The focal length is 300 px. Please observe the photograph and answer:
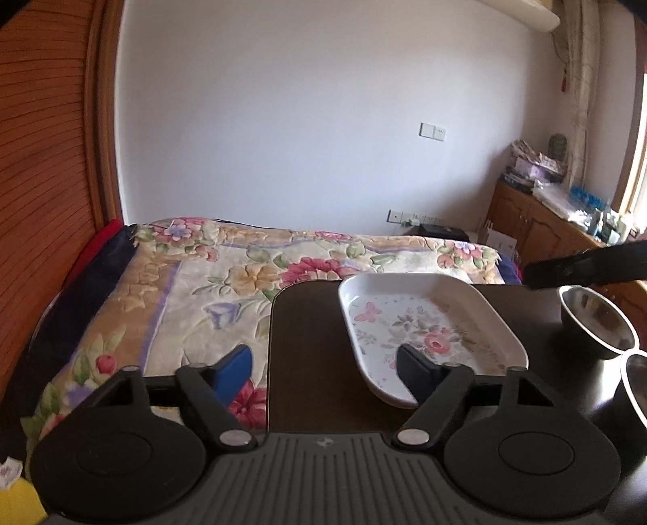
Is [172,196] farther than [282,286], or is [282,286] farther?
[172,196]

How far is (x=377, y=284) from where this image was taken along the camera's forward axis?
10.48 inches

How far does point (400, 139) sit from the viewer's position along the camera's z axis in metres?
1.558

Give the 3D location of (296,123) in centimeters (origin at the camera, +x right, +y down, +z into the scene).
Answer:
(-16.0, -84.6, 146.3)

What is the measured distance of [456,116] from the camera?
58.15 inches

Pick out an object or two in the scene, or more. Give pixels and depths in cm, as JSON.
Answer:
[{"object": "dark table", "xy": [307, 335], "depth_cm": 22.8}, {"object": "floral quilt", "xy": [227, 279], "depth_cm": 77.9}]

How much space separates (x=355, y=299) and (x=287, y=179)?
1.520 meters

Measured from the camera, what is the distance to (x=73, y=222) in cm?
56.6

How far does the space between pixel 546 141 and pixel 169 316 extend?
7.804ft

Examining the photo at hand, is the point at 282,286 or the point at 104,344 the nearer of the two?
the point at 104,344

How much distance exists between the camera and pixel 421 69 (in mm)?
1315

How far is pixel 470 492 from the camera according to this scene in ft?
0.133

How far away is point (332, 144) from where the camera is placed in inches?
61.02

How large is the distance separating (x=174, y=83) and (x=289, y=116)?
69.3 centimetres

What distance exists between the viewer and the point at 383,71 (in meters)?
1.324

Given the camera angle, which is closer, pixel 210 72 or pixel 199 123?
pixel 210 72

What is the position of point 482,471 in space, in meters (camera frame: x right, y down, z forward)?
(0.031, 0.038, 0.045)

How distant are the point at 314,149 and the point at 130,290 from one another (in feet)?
4.166
